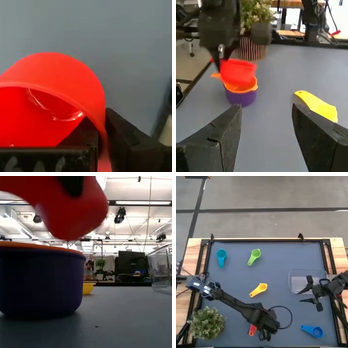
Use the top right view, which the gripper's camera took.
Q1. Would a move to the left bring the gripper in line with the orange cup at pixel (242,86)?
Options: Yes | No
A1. Yes

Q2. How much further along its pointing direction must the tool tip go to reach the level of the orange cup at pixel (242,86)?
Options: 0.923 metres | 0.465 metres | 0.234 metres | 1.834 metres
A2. 0.234 metres

